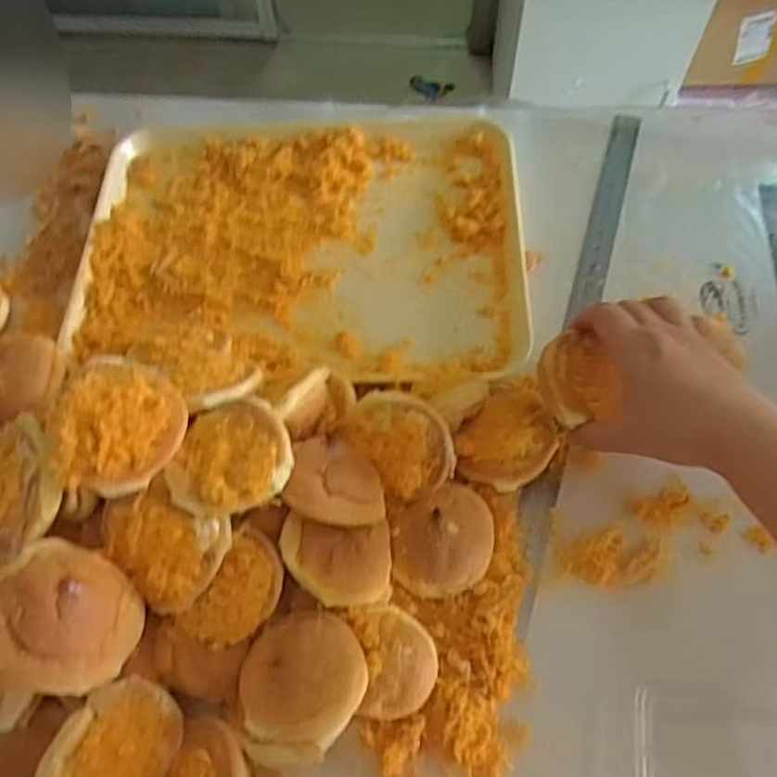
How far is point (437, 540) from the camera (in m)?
0.44
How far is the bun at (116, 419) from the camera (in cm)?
40.7
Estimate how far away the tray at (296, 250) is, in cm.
59.5
